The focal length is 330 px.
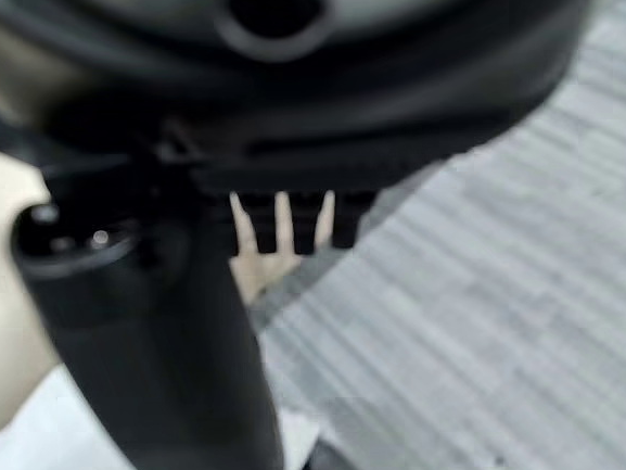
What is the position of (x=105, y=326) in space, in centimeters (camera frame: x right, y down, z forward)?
(-4.3, 1.9, 6.5)

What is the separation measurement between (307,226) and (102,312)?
0.276ft

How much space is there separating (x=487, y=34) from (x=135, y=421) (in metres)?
0.106

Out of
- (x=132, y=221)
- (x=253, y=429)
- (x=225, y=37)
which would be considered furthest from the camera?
(x=253, y=429)

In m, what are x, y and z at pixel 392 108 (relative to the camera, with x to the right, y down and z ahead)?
(0.012, -0.020, 0.053)

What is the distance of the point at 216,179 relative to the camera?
0.223ft

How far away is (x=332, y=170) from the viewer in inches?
2.59

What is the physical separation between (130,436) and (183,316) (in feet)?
0.128

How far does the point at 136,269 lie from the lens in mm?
64

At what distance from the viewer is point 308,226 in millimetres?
135

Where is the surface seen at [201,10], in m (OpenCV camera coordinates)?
(-0.014, -0.029, 0.043)

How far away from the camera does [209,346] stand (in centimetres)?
7.9

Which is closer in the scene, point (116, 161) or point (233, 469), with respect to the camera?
point (116, 161)

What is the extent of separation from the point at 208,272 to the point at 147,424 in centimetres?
4.2

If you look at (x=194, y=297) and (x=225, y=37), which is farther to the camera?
(x=194, y=297)

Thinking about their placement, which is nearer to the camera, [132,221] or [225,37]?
[225,37]

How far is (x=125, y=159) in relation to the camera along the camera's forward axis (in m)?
0.061

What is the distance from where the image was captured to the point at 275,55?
0.154 feet

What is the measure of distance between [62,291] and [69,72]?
0.038 m

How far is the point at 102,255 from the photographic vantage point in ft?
0.196

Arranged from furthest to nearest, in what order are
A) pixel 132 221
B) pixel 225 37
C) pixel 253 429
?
pixel 253 429
pixel 132 221
pixel 225 37

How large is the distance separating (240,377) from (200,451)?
0.024 m

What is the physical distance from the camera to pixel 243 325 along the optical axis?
0.091 metres
